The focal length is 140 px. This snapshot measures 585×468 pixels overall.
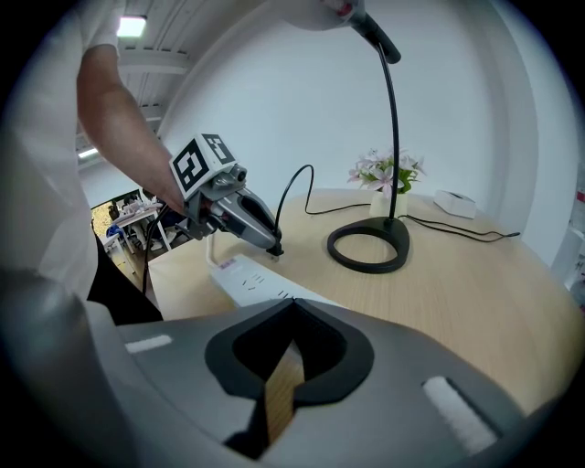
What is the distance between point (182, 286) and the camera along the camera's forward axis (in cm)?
18.0

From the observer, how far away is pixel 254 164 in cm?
116.2

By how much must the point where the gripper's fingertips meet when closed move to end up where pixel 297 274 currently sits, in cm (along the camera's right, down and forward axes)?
(1.3, 1.0, 9.2)

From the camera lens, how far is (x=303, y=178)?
0.978 m

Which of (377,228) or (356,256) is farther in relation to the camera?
(377,228)

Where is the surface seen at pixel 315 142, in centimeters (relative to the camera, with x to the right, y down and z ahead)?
(14.7, -59.7, 81.2)

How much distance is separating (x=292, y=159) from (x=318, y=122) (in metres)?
0.318

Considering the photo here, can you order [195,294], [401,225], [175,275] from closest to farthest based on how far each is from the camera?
1. [195,294]
2. [175,275]
3. [401,225]

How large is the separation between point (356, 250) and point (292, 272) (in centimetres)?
12.2

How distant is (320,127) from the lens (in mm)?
751

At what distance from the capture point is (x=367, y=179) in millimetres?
315

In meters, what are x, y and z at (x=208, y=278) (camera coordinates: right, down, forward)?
(-0.137, 0.075, 0.197)

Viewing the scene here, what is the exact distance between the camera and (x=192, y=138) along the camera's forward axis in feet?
0.448

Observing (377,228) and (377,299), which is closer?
(377,299)

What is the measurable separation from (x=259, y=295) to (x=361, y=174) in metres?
0.352

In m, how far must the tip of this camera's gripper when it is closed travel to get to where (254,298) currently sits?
0.042

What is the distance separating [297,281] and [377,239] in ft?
0.608

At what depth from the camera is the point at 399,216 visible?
0.298 meters

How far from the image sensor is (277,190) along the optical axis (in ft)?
3.804

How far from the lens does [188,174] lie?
147 mm

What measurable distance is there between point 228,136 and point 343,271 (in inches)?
63.66

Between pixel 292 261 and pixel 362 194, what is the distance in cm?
58.3

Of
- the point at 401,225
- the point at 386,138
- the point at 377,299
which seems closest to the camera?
the point at 377,299

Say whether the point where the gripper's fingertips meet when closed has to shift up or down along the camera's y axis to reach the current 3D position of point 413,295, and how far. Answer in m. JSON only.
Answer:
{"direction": "down", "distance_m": 0.027}

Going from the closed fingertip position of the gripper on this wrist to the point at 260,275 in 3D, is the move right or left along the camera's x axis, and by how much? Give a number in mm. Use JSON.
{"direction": "left", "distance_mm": 32}

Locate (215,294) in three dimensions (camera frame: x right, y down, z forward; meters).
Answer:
(-0.109, 0.087, 0.168)

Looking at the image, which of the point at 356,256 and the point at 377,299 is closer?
the point at 377,299
